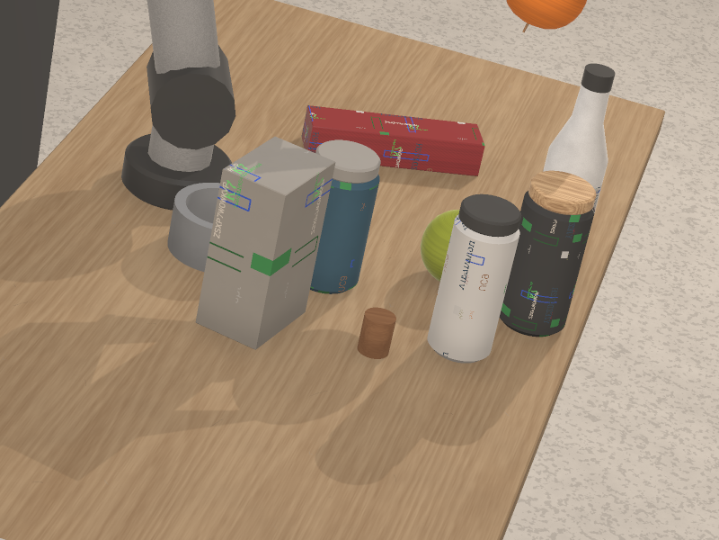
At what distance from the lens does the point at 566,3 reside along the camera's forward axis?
239.9 centimetres

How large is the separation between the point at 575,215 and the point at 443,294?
14.9 cm

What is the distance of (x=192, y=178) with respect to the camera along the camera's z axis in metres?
2.444

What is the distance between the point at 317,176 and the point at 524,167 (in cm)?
51.2

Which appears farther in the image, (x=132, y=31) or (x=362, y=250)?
(x=132, y=31)

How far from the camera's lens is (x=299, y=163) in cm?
223.0

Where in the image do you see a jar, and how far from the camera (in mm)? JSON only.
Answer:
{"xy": [346, 215], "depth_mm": 2317}

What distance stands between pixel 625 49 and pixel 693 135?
1.126 feet

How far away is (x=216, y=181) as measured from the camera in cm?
245.4

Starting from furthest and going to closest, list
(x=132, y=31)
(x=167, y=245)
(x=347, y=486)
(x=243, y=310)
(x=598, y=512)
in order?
1. (x=132, y=31)
2. (x=598, y=512)
3. (x=167, y=245)
4. (x=243, y=310)
5. (x=347, y=486)

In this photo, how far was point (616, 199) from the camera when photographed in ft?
8.724

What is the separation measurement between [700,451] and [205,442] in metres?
1.475

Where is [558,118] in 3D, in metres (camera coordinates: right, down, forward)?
(0.229, -0.174, 2.812)

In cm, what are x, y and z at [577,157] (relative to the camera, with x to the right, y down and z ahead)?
(21.3, -10.9, 238.8)

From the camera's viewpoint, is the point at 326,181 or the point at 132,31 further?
the point at 132,31

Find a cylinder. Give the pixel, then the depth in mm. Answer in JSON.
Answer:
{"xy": [377, 333], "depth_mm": 2263}

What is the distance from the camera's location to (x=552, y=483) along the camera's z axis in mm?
3301

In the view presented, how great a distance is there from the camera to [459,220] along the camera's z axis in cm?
225.0

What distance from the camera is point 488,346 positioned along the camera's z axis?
7.540 ft
